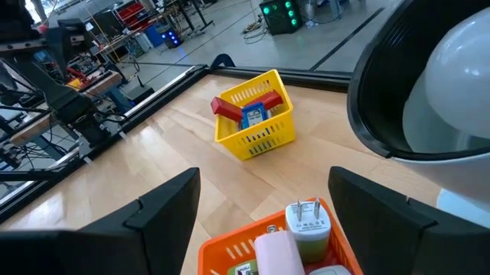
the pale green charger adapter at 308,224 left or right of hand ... Right.
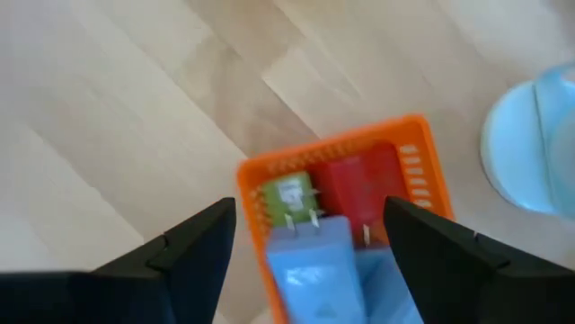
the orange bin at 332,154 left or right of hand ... Right.
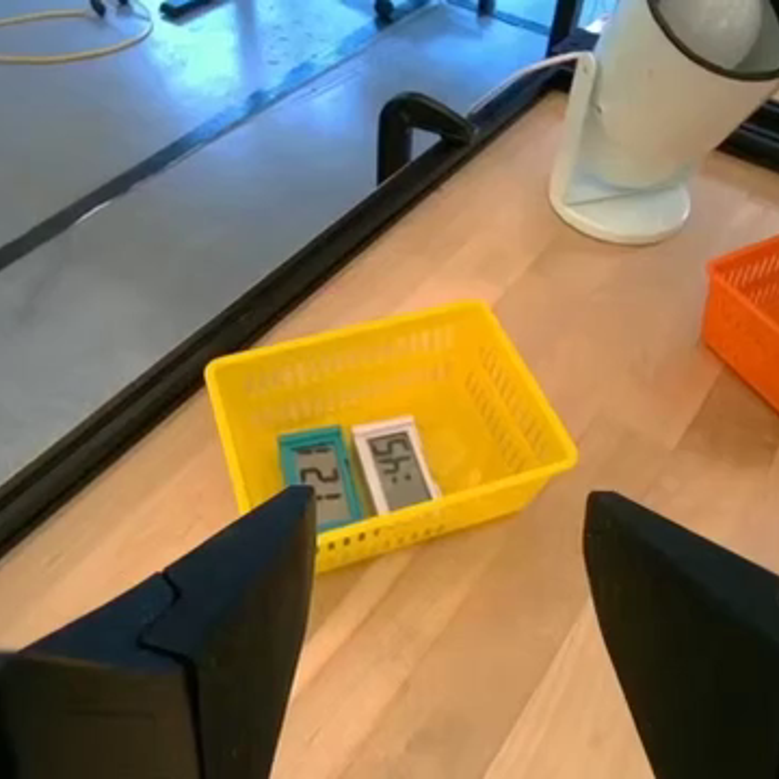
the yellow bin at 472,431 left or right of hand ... Right.
